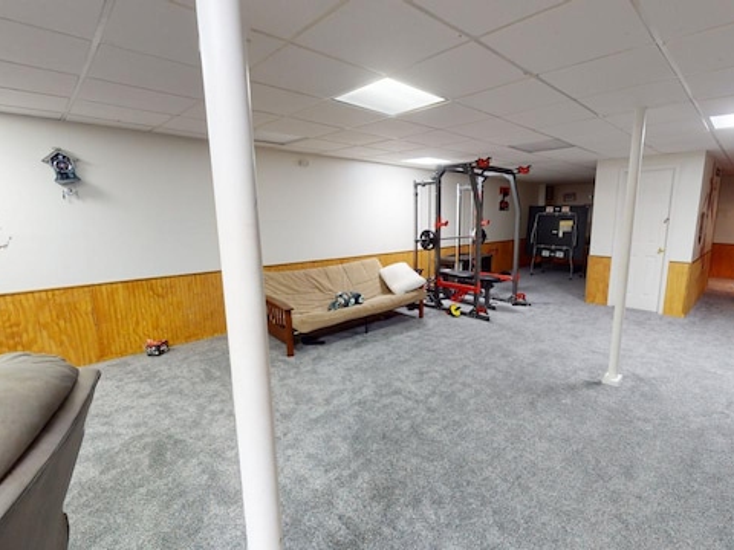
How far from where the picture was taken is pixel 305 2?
1465mm

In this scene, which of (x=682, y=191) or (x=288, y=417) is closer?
(x=288, y=417)

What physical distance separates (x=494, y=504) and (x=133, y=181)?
410 cm

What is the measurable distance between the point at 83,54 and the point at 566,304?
5643 mm

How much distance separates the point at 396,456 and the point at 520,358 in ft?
5.86

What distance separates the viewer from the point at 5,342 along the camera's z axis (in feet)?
11.4

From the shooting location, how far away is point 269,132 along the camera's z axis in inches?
146

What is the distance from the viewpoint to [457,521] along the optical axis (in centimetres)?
159

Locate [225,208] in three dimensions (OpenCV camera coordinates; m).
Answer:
(-0.36, -0.17, 1.01)

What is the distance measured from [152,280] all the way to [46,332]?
0.88 metres

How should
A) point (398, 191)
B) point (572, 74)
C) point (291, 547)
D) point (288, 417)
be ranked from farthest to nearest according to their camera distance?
1. point (398, 191)
2. point (288, 417)
3. point (572, 74)
4. point (291, 547)

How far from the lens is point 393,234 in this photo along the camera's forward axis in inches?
238

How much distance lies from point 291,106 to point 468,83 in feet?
4.41

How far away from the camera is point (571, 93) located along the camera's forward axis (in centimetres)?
232

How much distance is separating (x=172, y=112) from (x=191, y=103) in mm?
373

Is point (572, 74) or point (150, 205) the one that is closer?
point (572, 74)

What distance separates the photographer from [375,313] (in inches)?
170

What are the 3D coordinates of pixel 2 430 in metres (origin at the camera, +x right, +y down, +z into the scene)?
(-0.75, 0.32, 0.86)

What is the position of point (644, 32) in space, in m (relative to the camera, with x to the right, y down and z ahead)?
(1.27, -1.11, 1.50)

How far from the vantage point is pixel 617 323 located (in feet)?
8.68

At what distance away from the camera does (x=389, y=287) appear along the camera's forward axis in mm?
4995

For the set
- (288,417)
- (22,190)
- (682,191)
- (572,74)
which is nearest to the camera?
(572,74)

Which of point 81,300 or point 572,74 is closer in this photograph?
point 572,74
